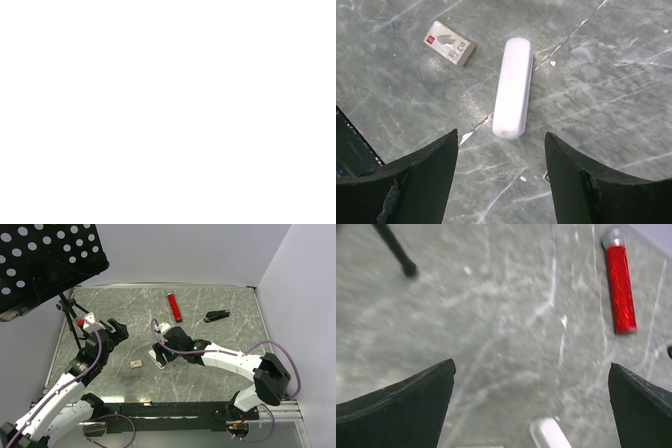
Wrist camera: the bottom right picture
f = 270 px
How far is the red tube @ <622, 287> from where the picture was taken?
About 51.6 cm
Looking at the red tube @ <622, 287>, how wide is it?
About 4.0 cm
